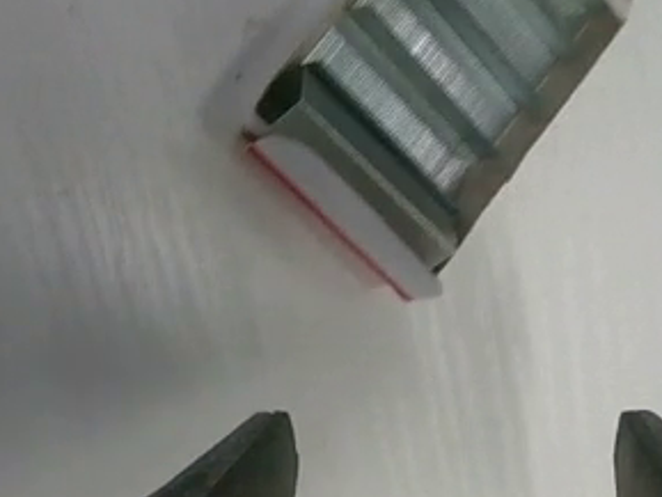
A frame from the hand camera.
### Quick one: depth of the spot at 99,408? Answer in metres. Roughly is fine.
It's 0.15 m away.

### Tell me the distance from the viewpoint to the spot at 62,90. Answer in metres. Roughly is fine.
I'd estimate 0.15 m.

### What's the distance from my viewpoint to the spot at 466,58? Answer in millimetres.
Estimated at 172 mm.

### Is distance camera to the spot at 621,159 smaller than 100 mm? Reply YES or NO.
NO

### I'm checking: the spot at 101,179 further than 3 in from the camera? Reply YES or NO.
YES

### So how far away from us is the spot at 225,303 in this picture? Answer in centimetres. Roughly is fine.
16 cm or so.

